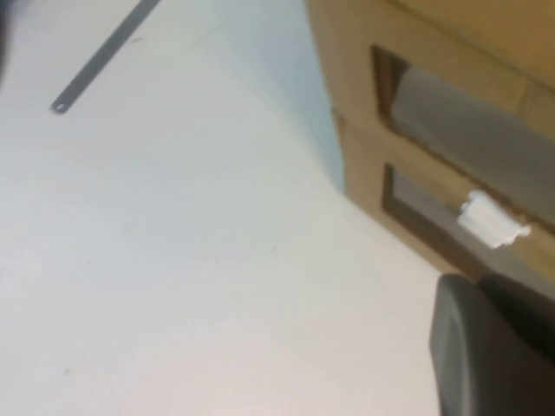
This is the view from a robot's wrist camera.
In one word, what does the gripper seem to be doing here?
Reaching
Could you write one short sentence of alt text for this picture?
A blurry close-up of a pale surface with tan box-like pieces at the upper right and a thin grey strip at the upper left.
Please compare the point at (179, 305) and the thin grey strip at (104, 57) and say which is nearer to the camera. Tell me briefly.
The point at (179, 305) is closest.
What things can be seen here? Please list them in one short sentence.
There are tan box-like pieces with openings, a small white piece on one of them, a thin grey strip, a pale surface, and dark gripper parts at the edge.
